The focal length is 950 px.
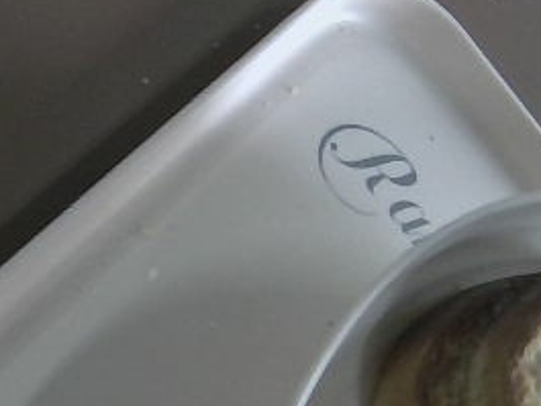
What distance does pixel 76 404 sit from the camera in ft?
0.64

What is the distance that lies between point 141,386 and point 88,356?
14 mm

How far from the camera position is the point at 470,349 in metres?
0.19

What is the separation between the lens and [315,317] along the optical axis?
23.6cm

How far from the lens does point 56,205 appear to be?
8.14 inches

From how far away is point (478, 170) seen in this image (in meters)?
0.28

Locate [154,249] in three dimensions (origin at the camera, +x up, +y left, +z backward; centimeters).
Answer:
(-1.1, 2.7, -21.6)

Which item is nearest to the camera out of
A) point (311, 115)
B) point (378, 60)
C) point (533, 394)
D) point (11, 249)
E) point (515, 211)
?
point (533, 394)

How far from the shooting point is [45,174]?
208mm

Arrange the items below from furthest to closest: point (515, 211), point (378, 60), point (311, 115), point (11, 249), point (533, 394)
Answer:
point (378, 60), point (311, 115), point (515, 211), point (11, 249), point (533, 394)

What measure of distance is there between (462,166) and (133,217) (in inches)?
4.33

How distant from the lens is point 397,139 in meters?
0.27

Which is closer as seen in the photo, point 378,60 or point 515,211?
point 515,211

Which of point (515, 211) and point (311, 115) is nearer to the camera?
point (515, 211)

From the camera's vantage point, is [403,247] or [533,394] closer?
[533,394]

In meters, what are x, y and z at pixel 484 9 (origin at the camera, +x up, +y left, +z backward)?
(0.061, -0.067, -0.311)

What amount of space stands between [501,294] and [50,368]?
93 millimetres

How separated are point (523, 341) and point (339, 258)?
7.3cm

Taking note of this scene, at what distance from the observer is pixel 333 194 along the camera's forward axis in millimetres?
251

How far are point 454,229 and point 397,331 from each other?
0.03 m

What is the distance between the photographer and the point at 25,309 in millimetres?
190

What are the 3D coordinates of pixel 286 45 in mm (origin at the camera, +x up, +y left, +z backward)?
(41, -4, -248)
